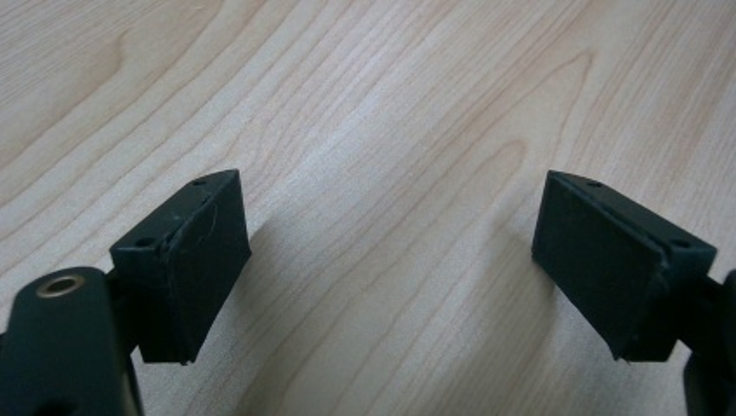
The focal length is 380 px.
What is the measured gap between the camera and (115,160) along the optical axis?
114 mm

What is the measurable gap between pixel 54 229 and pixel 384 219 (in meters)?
0.09

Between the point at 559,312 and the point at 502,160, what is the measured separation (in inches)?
1.84

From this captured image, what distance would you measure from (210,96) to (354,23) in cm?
5.8

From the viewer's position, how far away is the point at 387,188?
112mm

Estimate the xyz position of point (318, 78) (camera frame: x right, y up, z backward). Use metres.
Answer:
(-0.017, 0.044, -0.127)

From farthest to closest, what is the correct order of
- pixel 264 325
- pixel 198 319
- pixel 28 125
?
pixel 28 125 → pixel 264 325 → pixel 198 319

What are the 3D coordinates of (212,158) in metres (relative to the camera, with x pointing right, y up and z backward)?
(-0.048, 0.015, -0.115)

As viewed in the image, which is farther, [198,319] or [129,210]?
[129,210]

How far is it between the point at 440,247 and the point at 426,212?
11 millimetres

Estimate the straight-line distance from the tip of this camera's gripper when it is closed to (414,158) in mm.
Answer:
16

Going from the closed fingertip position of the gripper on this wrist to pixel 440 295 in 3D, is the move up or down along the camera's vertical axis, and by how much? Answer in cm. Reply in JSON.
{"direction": "down", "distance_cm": 2.8}

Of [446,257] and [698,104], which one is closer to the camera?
[446,257]

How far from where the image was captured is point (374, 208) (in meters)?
0.11

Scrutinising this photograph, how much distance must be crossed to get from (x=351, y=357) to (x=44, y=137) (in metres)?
0.12

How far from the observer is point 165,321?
6.7cm

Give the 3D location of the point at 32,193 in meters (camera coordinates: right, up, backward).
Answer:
(-0.099, 0.004, -0.110)

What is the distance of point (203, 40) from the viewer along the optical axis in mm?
133

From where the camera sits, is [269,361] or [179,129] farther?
[179,129]

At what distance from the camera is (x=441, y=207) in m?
0.11

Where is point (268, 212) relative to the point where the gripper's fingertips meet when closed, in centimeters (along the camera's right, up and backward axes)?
(-3.4, -0.6, -0.1)

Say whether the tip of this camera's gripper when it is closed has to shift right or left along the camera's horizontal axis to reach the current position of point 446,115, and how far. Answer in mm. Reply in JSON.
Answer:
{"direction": "right", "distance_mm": 21}

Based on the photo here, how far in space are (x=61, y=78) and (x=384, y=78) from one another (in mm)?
109

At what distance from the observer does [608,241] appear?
71 millimetres

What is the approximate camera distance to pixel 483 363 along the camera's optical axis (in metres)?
0.09

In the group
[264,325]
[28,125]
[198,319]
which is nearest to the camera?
[198,319]

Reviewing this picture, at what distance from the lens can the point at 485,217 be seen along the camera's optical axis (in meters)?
0.11
